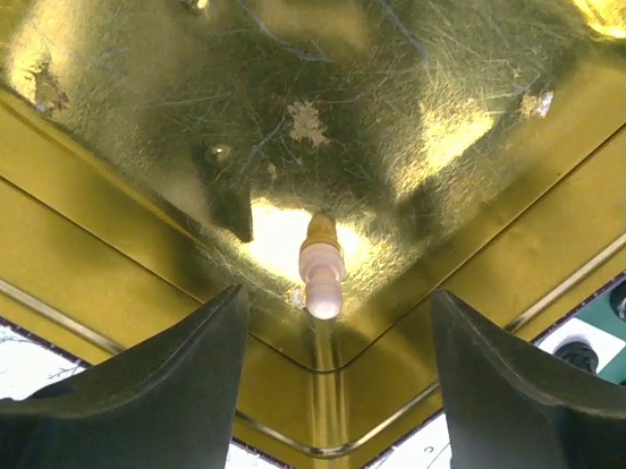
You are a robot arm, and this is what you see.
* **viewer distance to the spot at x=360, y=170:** 6.3in.
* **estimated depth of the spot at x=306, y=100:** 5.9in.
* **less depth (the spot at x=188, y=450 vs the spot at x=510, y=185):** The spot at x=188, y=450.
